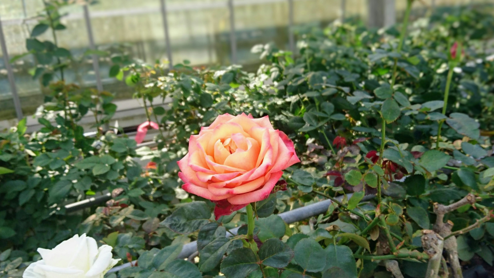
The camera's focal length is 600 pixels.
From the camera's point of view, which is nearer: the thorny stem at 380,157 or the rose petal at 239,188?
Going with the rose petal.
